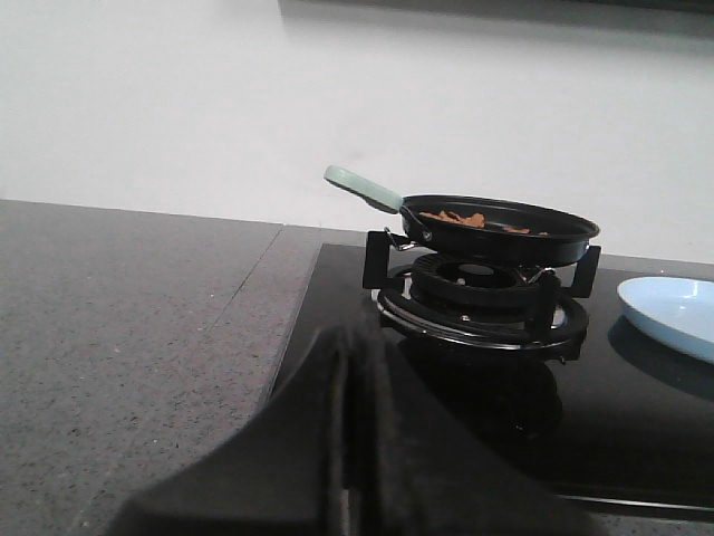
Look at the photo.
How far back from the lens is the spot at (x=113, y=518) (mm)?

It's 224 mm away.

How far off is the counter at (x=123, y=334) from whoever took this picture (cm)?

About 38.6 cm.

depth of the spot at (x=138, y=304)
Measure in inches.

Maybe 17.4 in.

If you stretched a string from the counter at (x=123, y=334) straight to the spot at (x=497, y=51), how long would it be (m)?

Around 0.544 m.

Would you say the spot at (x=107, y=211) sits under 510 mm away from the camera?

No

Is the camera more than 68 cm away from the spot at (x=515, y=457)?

No

